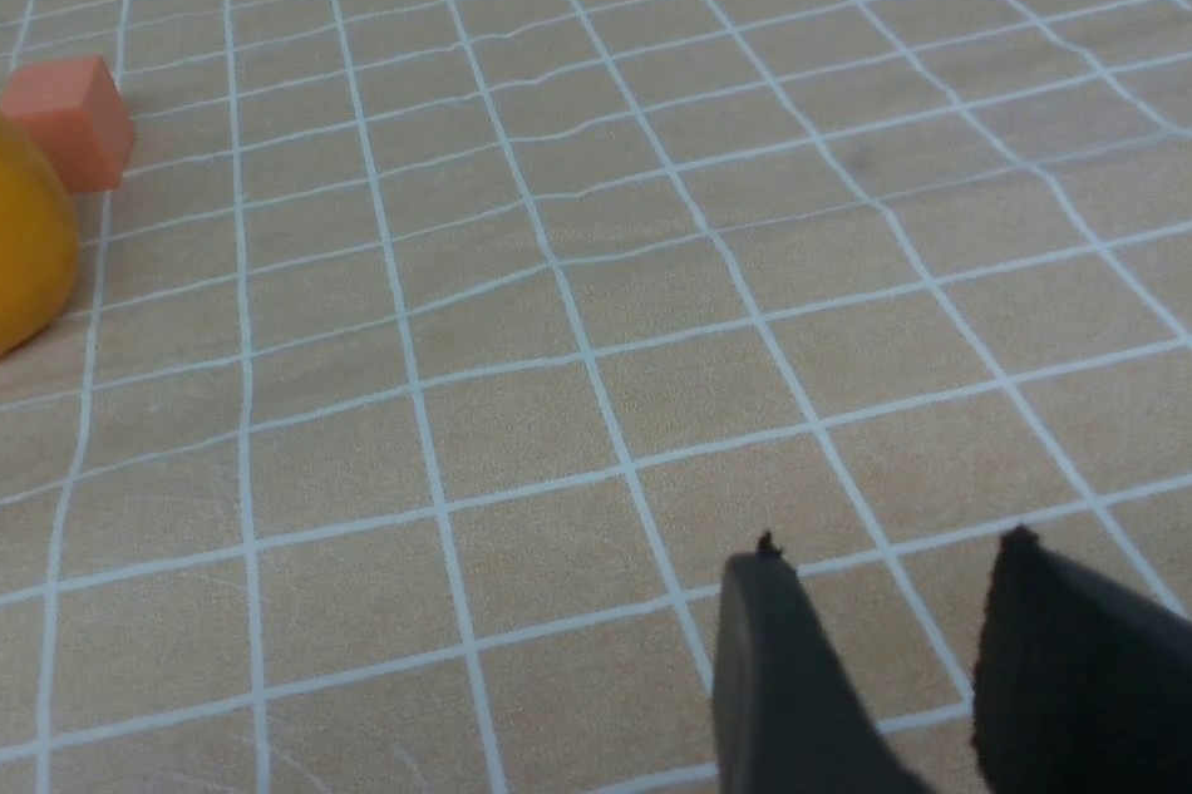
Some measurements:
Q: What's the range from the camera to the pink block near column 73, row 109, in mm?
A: Roughly 389 millimetres.
